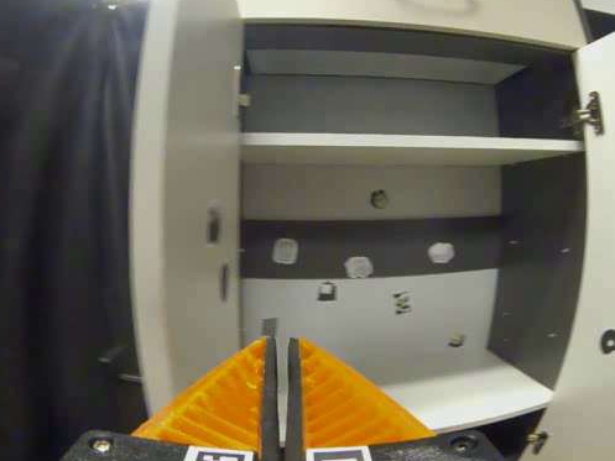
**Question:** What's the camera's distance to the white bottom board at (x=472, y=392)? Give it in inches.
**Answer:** 21 in

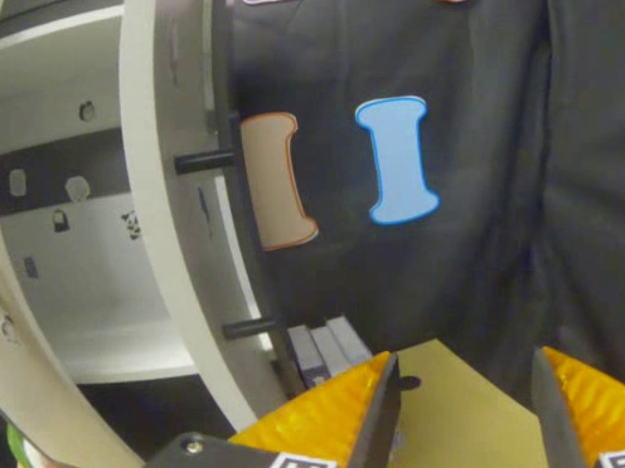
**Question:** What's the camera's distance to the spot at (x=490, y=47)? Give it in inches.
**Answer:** 17 in

